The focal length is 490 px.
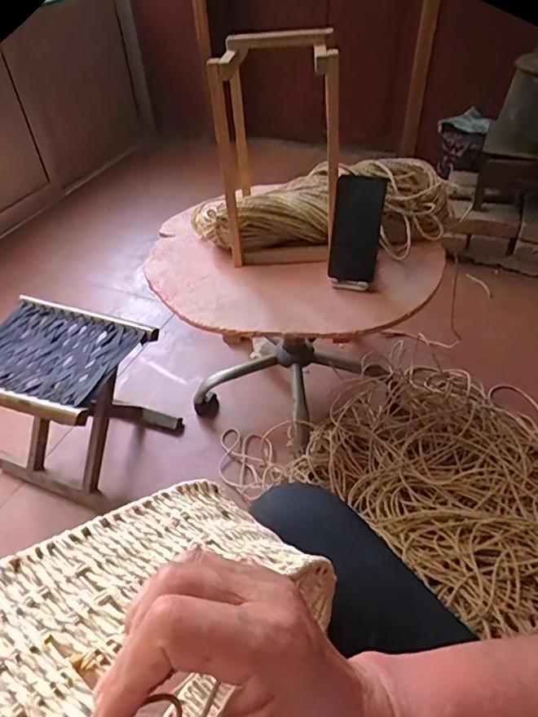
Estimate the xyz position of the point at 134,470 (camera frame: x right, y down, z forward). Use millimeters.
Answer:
(-292, 242, 1064)

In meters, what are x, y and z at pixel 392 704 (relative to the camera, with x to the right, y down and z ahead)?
(0.061, 0.171, 0.244)

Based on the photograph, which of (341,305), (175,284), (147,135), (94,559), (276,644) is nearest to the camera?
(276,644)

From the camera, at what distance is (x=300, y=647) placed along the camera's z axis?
207 millimetres

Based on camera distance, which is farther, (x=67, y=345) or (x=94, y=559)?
(x=67, y=345)

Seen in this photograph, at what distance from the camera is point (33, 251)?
165.9 cm

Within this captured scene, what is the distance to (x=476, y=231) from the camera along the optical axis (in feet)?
4.379

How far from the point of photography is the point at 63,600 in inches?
10.20

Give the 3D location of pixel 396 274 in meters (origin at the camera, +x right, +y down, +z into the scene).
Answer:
(0.214, -0.142, 0.826)

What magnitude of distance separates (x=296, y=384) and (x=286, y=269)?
0.302 metres

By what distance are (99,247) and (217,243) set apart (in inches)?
35.23

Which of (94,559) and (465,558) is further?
(465,558)

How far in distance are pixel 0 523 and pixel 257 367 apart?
2.048 ft

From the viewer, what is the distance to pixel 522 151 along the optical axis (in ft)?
3.567

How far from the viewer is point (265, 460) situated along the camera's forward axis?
1.028 metres

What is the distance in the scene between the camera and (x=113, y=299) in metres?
1.489

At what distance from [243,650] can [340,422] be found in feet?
2.971

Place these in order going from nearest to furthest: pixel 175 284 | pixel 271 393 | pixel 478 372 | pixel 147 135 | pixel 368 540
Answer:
pixel 368 540
pixel 175 284
pixel 271 393
pixel 478 372
pixel 147 135

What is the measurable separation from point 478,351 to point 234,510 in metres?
1.285

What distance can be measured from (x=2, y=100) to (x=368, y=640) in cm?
176.1

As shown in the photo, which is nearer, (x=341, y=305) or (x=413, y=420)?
(x=341, y=305)

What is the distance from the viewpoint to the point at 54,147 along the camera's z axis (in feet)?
5.699

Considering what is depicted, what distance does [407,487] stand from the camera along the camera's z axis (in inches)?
37.03
